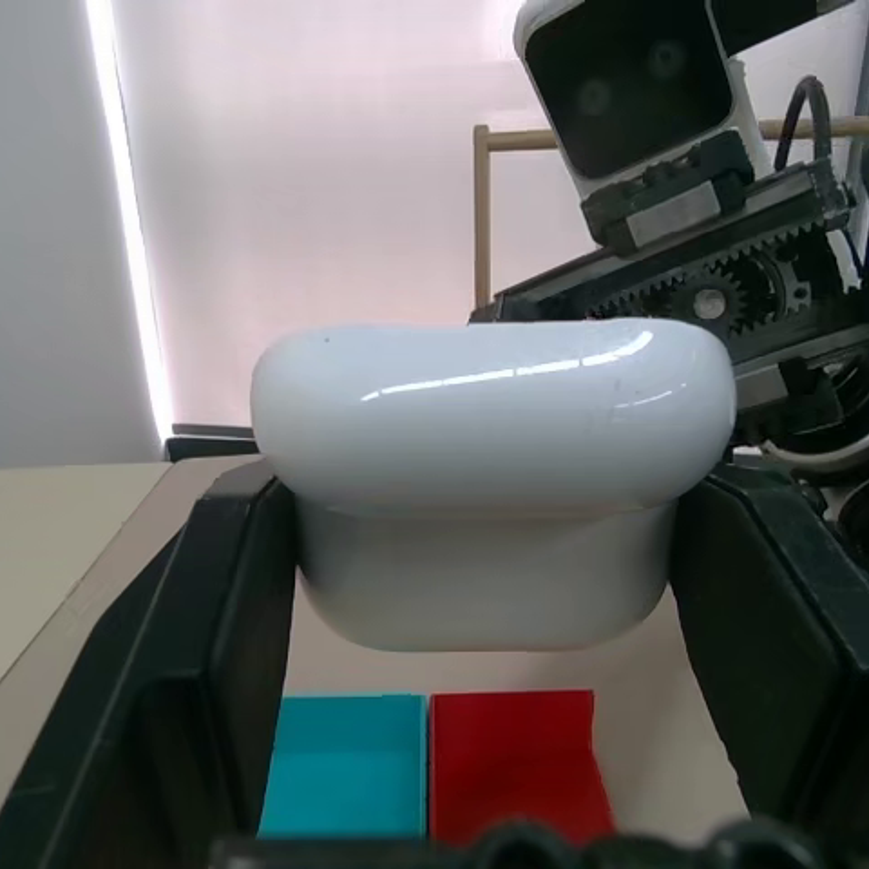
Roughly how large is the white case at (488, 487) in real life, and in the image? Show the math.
Real size ≈ 4.5 cm
Edges: (294, 492), (698, 482)
Size in pixels = √((698 − 294)² + (492 − 482)²) = 404 px
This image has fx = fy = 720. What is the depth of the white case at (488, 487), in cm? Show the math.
Distance = focal length × real size ÷ size in pixels = 720 × 4.5 ÷ 404 = 8.0 cm
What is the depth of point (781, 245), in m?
0.136
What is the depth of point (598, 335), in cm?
7.8
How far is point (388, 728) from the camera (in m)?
0.330
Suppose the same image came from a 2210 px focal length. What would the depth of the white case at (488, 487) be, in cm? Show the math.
Distance = focal length × real size ÷ size in pixels = 2210 × 4.5 ÷ 404 = 24.6 cm
